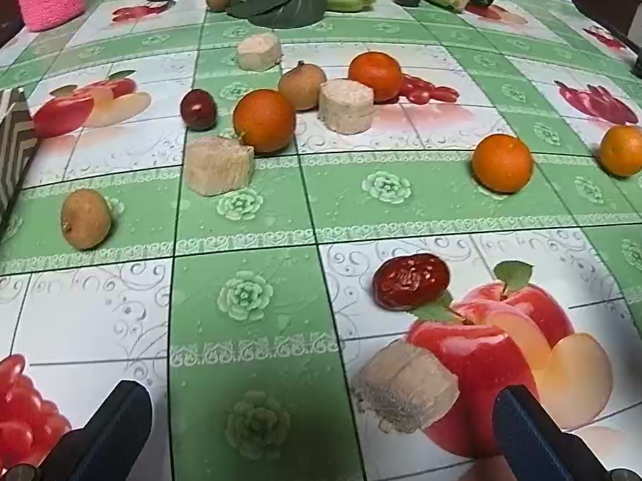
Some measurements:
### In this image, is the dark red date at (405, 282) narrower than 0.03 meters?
Yes

